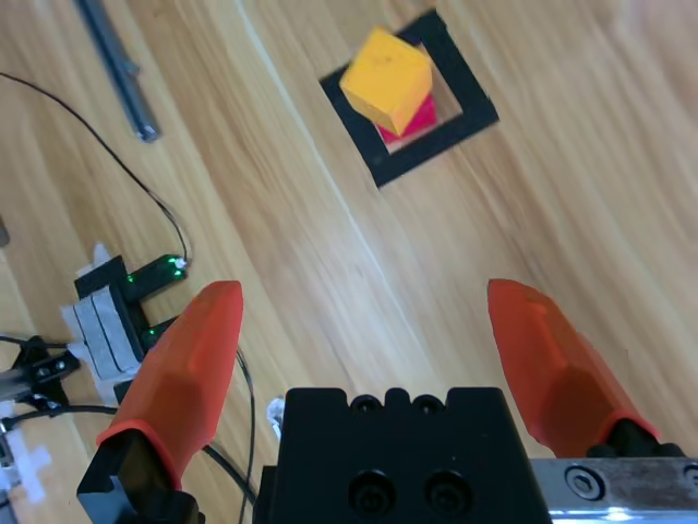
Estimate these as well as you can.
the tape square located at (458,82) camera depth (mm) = 319
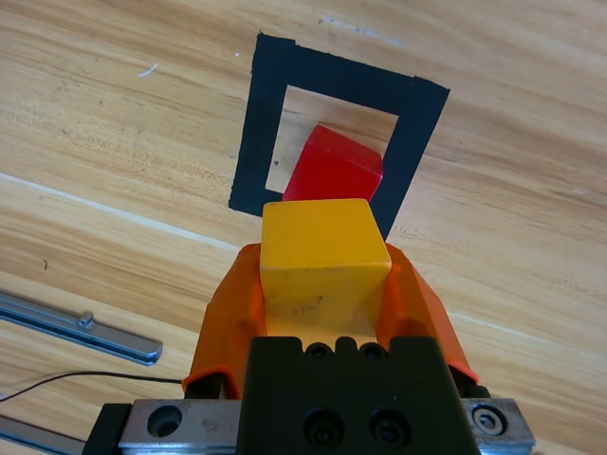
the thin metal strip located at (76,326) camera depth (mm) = 302
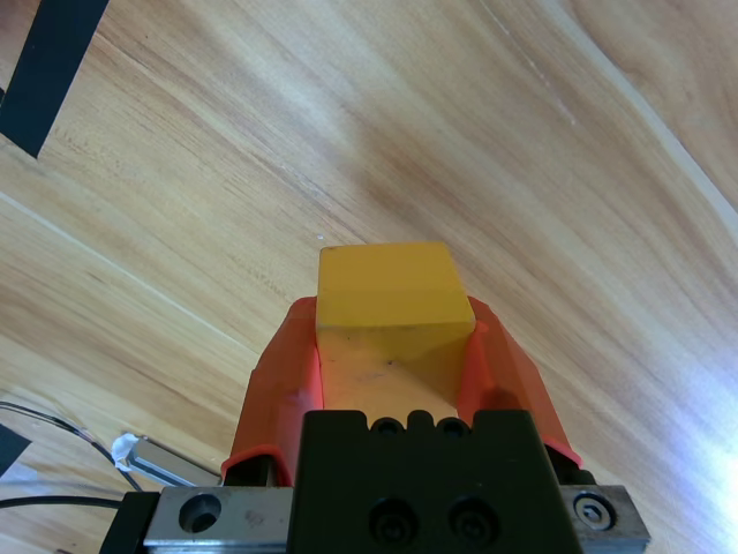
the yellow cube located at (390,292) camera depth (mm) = 128
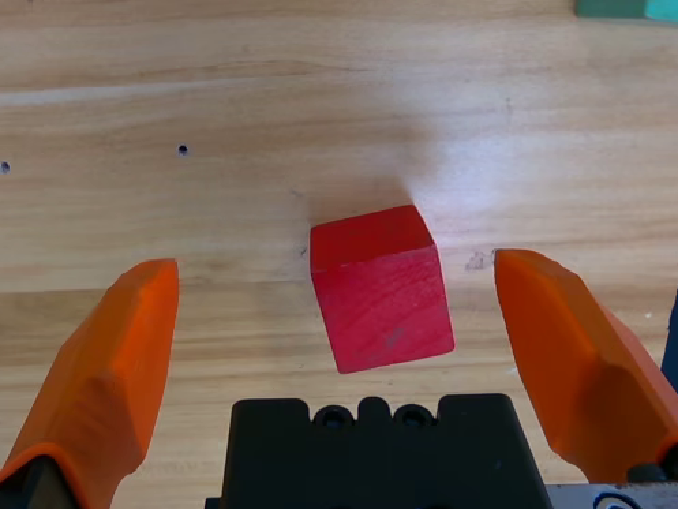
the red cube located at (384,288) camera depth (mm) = 169
